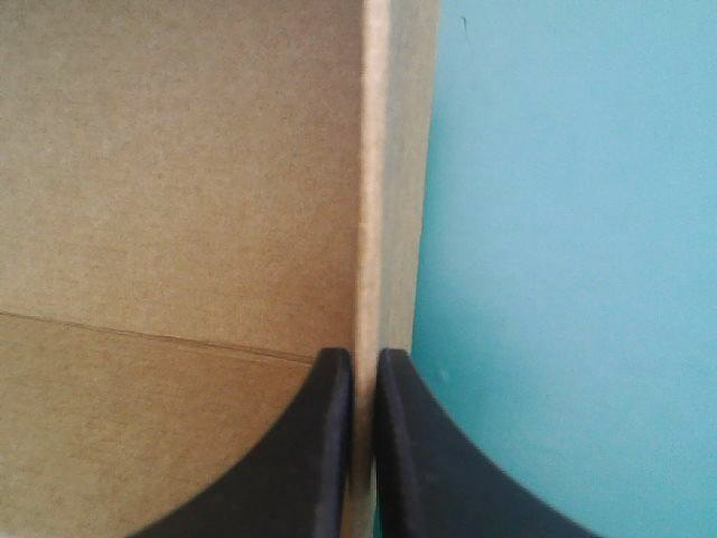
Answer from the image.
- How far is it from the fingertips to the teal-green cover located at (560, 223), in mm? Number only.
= 161
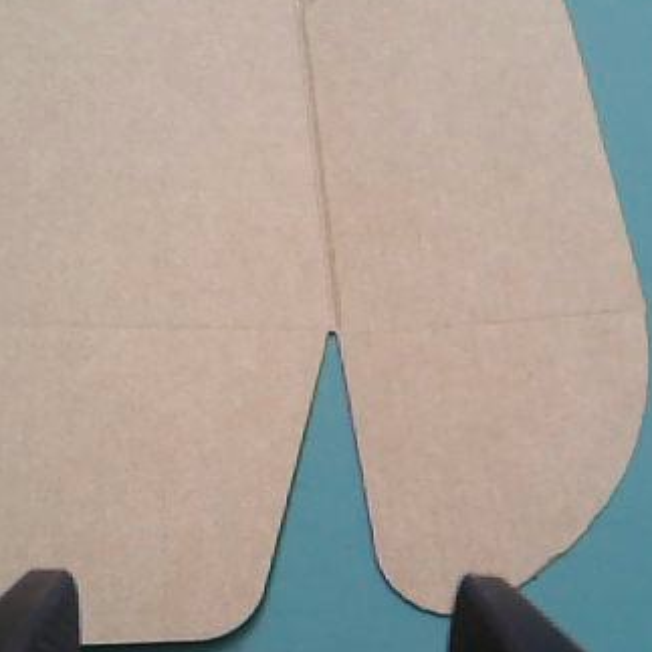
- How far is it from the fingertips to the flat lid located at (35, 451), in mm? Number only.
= 183
